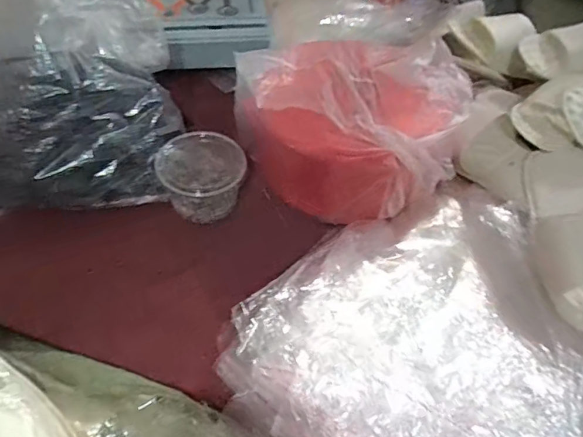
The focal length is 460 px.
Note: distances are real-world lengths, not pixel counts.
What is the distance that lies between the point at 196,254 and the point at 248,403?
0.221 meters

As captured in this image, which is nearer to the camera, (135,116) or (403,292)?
(403,292)

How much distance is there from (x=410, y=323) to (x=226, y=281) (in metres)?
0.234

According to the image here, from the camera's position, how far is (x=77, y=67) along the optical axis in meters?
0.534

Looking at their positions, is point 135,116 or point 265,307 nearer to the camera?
point 265,307

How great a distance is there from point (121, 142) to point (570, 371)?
1.889 feet

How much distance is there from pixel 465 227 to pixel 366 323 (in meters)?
0.224

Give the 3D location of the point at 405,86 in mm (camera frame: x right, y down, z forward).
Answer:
(138, -160, 565)

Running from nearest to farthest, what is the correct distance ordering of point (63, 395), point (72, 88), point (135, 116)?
point (63, 395) < point (72, 88) < point (135, 116)

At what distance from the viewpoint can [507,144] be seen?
651 millimetres

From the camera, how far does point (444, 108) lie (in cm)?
55.8

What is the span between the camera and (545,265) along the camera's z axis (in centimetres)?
54.1

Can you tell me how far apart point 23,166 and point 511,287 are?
597mm

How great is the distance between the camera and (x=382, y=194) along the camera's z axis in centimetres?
58.4

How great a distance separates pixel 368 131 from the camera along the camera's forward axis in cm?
51.9

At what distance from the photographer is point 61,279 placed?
53.7cm

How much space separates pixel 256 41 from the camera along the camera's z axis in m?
0.774

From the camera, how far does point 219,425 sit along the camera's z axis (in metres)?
0.439

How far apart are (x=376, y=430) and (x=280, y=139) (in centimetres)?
33.9

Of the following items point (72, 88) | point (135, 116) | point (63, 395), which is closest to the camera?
point (63, 395)

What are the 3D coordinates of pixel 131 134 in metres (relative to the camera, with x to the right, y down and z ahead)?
(-0.207, -0.109, 0.594)

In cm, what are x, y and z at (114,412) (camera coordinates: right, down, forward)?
(-18.2, 20.1, 47.1)
